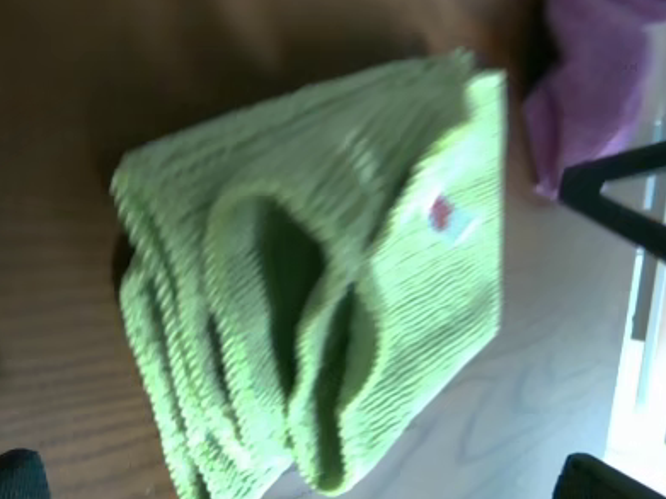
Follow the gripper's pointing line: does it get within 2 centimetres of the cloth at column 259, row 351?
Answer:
Yep.
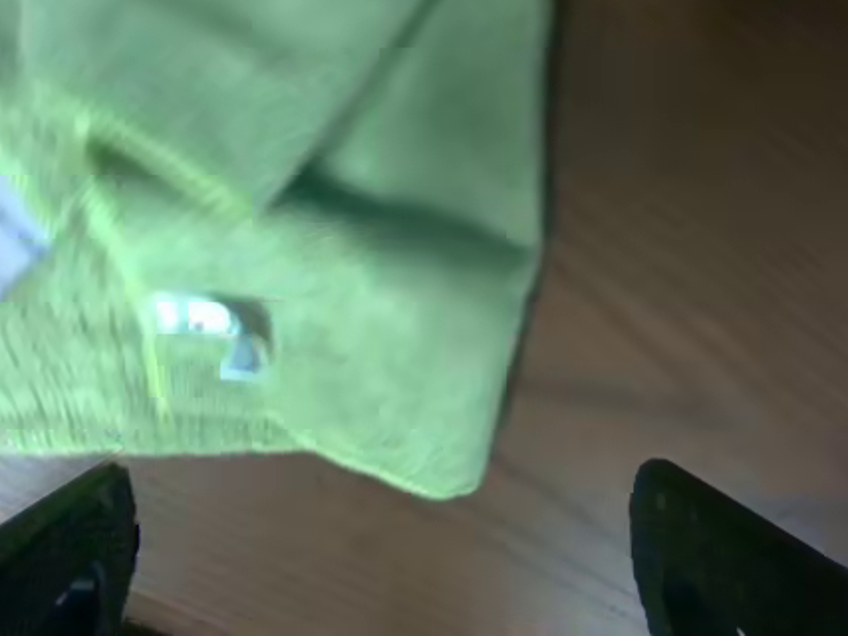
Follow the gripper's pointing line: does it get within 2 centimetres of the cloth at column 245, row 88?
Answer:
Nope.
